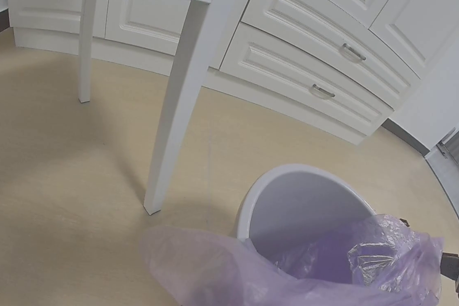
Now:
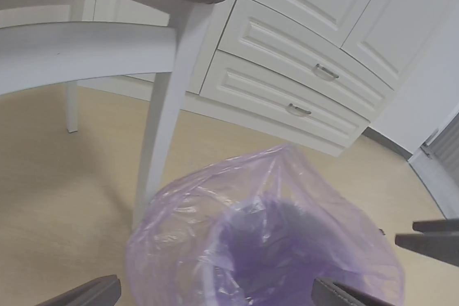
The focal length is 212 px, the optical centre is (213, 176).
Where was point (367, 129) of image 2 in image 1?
[387, 120]
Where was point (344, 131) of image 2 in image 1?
[367, 118]
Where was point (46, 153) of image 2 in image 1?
[56, 122]
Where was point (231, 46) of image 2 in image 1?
[255, 19]
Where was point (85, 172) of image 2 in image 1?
[96, 143]
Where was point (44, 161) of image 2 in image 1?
[53, 130]
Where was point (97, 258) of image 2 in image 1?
[105, 234]
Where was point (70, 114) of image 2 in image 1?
[83, 83]
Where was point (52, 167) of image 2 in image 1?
[62, 137]
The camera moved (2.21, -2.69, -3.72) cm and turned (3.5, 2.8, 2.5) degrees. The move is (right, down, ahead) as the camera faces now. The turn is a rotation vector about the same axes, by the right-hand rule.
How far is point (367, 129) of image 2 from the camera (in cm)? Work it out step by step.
Same point in image 1: (387, 120)
Lens distortion: too large to triangulate
Depth by eye ≈ 157.1 cm
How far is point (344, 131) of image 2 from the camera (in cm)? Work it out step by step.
Same point in image 1: (367, 118)
Lens distortion: too large to triangulate
Depth by eye ≈ 89.8 cm
